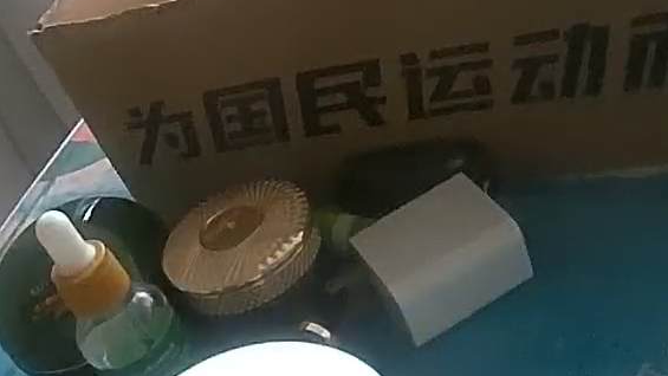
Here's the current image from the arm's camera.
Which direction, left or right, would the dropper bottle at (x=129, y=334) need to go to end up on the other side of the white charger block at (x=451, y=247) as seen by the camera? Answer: Right.
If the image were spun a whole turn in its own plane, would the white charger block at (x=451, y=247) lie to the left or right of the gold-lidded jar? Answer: Right.
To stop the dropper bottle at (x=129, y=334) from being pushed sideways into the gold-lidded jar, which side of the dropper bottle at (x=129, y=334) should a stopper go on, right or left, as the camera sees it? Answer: Right.
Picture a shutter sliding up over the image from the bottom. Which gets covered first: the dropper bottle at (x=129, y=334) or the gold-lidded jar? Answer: The dropper bottle.
